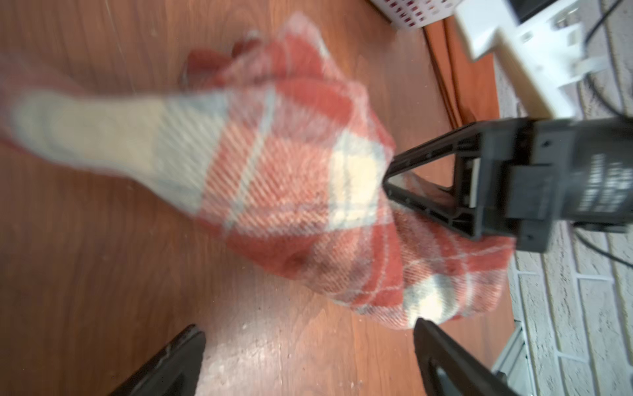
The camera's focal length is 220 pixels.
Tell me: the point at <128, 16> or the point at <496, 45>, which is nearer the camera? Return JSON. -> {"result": "point at <128, 16>"}
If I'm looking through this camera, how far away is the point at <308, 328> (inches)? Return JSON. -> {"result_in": 6.0}
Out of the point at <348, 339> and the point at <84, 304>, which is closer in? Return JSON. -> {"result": "point at <84, 304>"}
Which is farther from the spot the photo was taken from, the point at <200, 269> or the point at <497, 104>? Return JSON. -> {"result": "point at <497, 104>"}
